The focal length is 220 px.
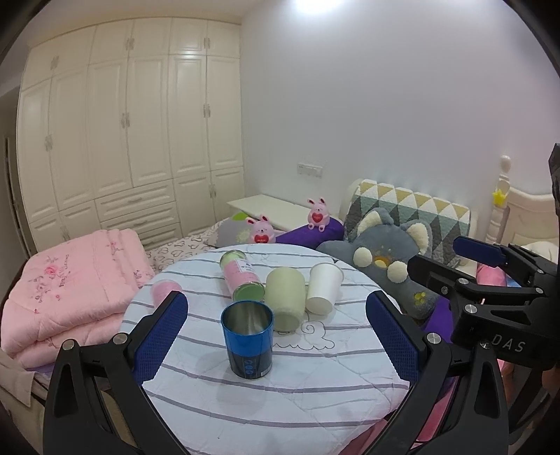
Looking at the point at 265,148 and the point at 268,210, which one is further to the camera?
the point at 265,148

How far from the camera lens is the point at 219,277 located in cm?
49.7

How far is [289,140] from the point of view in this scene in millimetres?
1645

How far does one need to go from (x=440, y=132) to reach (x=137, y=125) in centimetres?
220.5

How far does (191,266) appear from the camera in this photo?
1.760 ft

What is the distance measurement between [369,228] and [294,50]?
4.890ft

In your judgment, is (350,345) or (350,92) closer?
(350,345)

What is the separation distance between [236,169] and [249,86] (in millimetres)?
904

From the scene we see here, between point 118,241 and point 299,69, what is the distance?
1.780m

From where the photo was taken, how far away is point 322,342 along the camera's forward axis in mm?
321

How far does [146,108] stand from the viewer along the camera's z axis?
4.704ft

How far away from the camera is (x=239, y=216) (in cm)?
160.0

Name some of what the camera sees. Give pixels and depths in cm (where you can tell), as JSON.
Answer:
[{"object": "white paper cup", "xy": [323, 286], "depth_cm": 38.0}, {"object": "small pink cup", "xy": [164, 290]}, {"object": "folded pink quilt", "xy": [63, 284]}, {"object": "round striped table", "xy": [315, 385], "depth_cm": 24.4}, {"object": "pale green cup", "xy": [284, 297], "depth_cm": 34.7}, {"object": "blue metal cup", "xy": [247, 341], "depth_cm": 22.5}]

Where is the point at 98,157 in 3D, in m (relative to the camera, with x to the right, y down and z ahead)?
(-1.505, -0.621, 1.304)

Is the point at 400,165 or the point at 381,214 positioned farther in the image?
the point at 400,165

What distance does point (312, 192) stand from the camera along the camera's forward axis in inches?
63.59

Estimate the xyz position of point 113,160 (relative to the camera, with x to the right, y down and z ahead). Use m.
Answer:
(-1.395, -0.607, 1.405)

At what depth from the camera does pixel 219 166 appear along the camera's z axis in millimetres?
2096
